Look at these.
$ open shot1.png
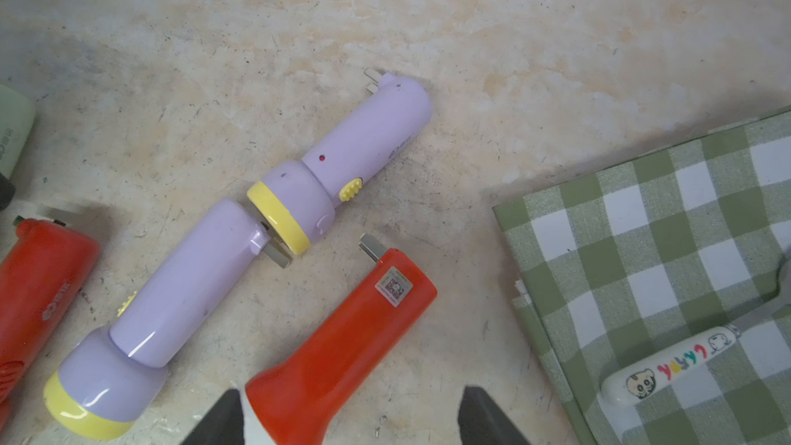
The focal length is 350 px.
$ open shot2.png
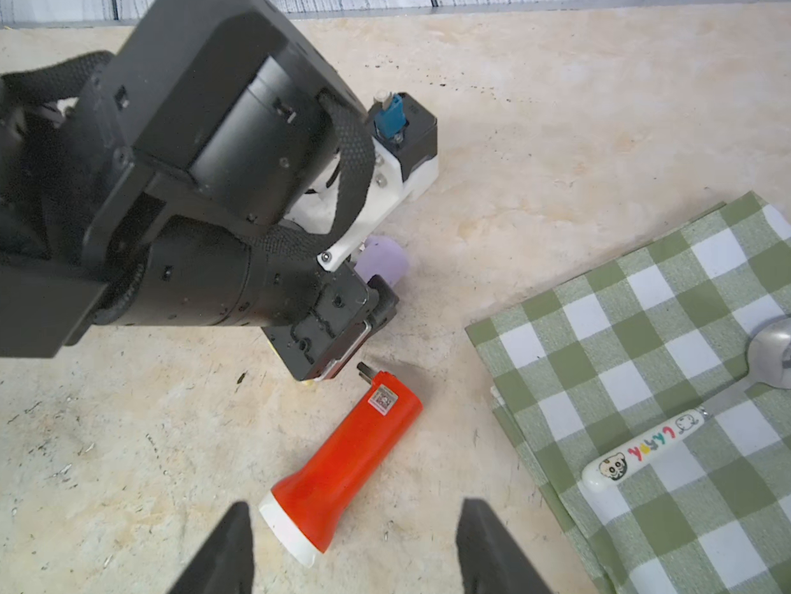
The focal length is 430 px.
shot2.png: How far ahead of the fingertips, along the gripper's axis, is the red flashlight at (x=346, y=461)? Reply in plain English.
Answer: Something like 4.8 inches.
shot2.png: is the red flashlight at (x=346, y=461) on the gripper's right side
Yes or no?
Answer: no
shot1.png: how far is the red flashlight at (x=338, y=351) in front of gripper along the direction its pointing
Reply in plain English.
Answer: Estimated 2.4 inches.
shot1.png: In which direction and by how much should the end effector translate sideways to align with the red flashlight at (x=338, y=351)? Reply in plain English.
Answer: That's 0.4 inches to the left.
